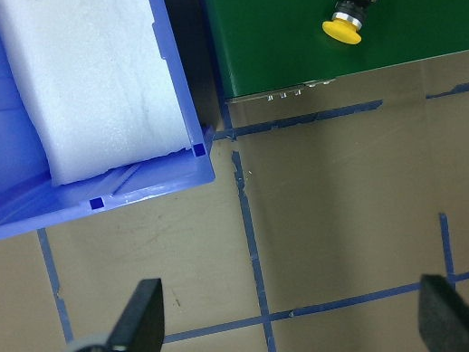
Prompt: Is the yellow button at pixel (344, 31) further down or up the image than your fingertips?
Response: up

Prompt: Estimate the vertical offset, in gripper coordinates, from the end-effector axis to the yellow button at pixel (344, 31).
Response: up: 128 mm

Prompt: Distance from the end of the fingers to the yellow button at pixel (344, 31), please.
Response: 284 mm

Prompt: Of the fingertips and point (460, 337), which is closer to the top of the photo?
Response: the fingertips

